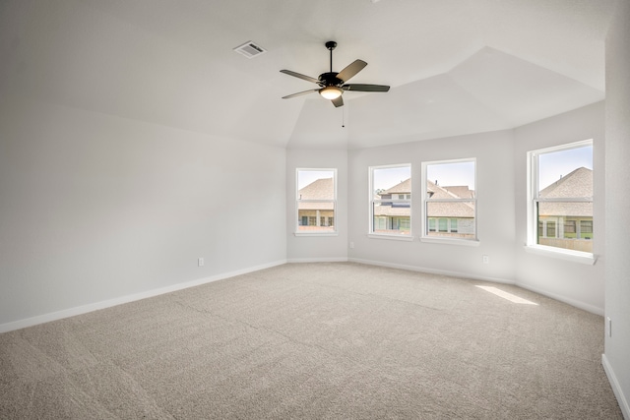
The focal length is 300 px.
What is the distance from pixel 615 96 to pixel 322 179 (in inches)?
189

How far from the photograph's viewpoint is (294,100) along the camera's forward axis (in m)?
4.82

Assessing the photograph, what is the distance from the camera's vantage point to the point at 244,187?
5.43 metres

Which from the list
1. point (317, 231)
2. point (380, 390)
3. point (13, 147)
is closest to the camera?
point (380, 390)

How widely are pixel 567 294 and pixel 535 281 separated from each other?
1.58 ft

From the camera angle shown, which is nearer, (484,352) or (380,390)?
(380,390)

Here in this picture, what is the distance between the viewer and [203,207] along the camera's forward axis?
4793mm

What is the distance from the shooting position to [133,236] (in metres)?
3.97

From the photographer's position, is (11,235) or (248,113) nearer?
(11,235)

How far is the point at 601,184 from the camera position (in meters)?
3.34

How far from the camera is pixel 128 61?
314 cm

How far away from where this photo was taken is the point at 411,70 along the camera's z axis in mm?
3760

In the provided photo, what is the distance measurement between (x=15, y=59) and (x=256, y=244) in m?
3.92

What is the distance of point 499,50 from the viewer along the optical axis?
10.4ft

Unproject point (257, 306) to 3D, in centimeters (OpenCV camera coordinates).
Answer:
(-72, 120, 371)

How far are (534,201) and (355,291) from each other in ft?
9.53

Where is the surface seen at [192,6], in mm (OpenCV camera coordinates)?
(-1033, -1717, 2508)

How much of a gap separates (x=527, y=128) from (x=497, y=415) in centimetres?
408

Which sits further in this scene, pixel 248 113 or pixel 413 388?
pixel 248 113

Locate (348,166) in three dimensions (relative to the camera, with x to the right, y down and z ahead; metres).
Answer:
(0.72, -0.92, 6.35)

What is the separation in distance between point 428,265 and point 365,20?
4.18 meters

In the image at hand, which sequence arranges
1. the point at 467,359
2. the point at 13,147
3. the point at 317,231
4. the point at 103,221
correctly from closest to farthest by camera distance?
the point at 467,359
the point at 13,147
the point at 103,221
the point at 317,231

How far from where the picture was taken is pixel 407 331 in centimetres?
296
